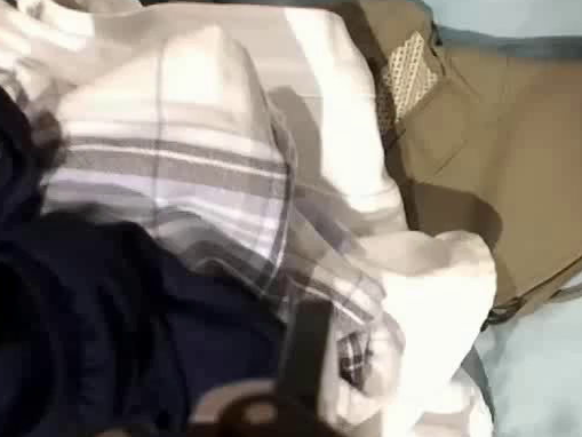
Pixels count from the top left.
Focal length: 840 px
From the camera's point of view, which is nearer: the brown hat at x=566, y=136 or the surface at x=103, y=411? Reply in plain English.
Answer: It looks like the surface at x=103, y=411 is nearer.
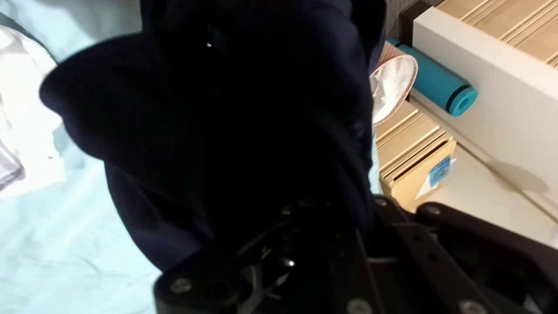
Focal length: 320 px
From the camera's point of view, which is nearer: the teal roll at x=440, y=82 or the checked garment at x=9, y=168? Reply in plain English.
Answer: It looks like the checked garment is nearer.
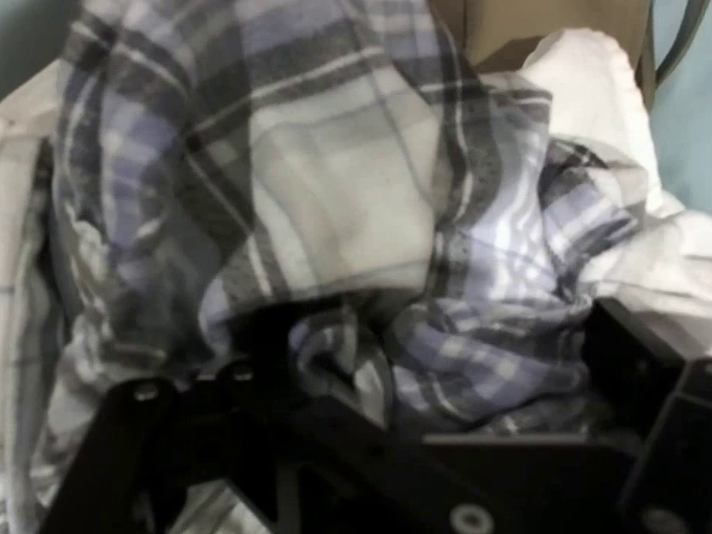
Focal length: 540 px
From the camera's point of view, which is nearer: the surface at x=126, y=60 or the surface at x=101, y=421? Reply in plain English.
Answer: It looks like the surface at x=101, y=421 is nearer.
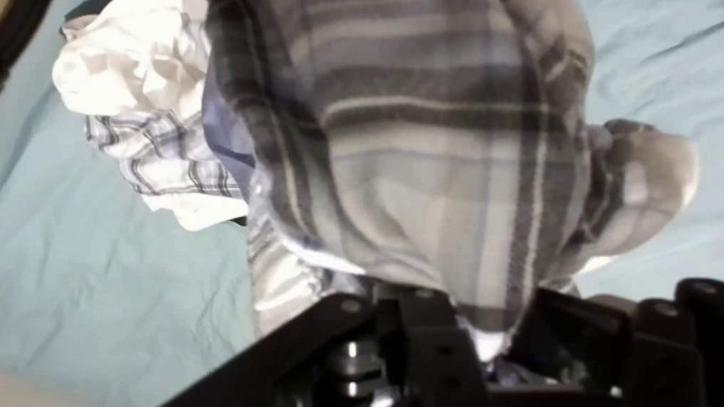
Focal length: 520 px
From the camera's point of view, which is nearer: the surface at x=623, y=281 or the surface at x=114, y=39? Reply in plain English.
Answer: It looks like the surface at x=114, y=39 is nearer.
